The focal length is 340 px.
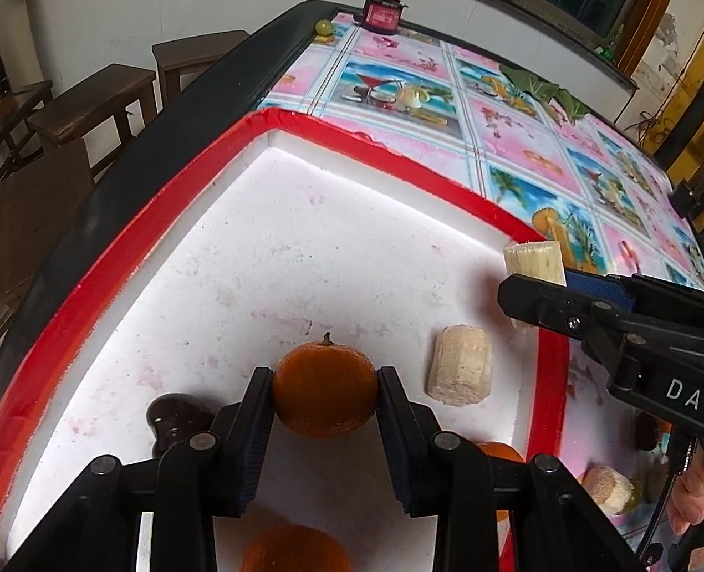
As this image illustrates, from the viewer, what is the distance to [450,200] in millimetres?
194

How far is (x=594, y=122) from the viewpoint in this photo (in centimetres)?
47.0

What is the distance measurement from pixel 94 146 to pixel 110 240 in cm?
137.2

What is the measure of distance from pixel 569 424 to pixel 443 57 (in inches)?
19.32

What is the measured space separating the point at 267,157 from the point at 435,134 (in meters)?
0.154

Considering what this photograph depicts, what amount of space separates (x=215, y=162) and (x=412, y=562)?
0.210 meters

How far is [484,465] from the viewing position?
68 millimetres

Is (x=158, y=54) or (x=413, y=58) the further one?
(x=158, y=54)

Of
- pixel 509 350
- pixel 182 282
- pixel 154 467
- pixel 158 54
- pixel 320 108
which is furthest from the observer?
pixel 158 54

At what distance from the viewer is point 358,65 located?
32.4cm

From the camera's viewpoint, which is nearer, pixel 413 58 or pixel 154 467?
pixel 154 467

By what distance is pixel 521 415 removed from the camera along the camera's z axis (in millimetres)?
151

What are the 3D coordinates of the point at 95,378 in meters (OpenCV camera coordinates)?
(-0.106, 0.039, 0.109)

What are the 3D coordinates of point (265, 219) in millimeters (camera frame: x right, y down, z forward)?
(-45, -35, 173)

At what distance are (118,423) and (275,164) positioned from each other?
0.166m

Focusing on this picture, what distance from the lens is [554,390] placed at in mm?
141

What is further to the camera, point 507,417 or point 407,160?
point 407,160

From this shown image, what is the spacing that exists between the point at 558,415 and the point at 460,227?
0.124m

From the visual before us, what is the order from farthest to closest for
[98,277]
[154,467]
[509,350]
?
[509,350] → [98,277] → [154,467]

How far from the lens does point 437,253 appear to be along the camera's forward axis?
0.192 metres

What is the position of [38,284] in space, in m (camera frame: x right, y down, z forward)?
(-0.168, -0.001, 0.126)

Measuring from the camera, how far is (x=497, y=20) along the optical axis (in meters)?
0.881

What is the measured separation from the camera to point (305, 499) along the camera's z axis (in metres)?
0.111
